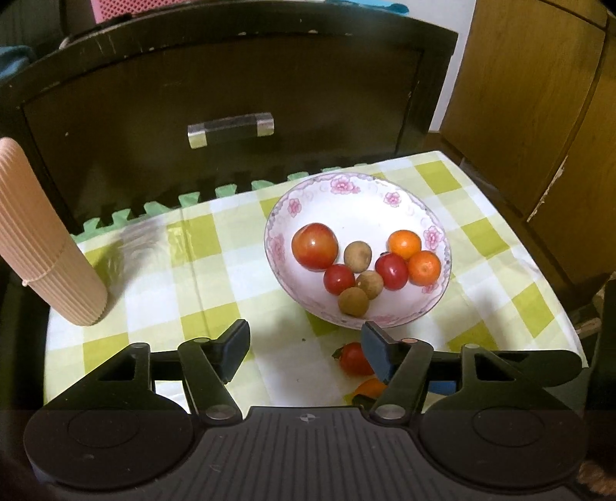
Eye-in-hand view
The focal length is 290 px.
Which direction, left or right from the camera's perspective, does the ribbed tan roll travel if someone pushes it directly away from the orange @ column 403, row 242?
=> left
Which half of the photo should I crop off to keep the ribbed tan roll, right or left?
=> right
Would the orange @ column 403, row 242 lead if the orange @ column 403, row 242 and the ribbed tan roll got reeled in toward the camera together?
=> no
